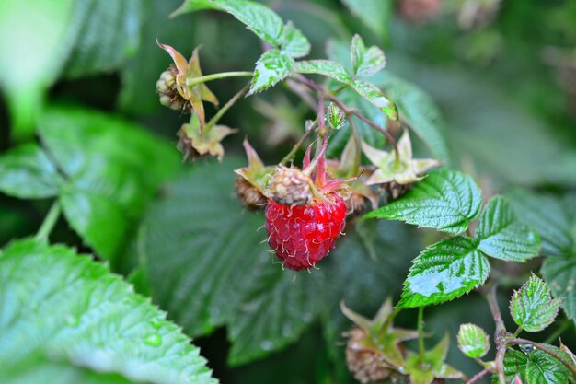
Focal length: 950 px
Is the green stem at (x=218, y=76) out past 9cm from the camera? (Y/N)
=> Y
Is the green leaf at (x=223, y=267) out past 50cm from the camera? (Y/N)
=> N
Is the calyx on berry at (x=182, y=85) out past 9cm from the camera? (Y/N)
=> Y
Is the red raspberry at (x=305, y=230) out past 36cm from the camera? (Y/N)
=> N
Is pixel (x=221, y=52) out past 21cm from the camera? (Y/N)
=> Y
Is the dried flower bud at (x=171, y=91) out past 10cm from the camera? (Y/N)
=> Y
